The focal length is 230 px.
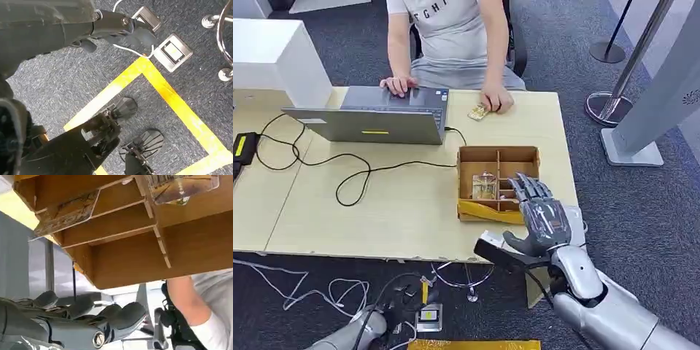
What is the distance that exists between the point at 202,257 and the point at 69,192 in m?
0.152

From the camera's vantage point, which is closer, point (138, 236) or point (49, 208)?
point (49, 208)

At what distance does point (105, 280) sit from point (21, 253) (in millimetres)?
1134

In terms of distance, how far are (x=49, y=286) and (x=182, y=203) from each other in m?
1.425

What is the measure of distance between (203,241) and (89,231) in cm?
12.2

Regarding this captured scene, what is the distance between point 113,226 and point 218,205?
0.114 meters

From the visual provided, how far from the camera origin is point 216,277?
0.902 meters

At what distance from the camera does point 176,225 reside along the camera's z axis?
278 millimetres

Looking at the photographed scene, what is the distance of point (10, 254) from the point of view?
3.949ft

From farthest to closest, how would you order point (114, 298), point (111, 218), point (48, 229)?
point (114, 298), point (111, 218), point (48, 229)

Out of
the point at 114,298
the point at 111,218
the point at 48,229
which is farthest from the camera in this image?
the point at 114,298

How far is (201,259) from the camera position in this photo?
0.845 feet

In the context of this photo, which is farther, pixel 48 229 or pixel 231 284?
pixel 231 284

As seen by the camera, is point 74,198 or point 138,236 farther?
point 138,236

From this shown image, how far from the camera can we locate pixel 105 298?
5.461 metres

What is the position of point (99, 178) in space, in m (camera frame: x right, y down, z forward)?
(-0.014, -0.068, 0.186)

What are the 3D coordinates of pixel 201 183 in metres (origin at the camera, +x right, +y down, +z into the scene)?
(0.078, -0.074, 0.231)

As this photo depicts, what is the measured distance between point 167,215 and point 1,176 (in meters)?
0.182

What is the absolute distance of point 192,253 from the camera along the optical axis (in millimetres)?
262

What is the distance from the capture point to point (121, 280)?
0.284 metres

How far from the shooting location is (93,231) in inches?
9.11

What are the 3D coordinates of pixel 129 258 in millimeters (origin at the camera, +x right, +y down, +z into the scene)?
(15, -4, 286)

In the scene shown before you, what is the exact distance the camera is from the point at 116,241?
0.978ft
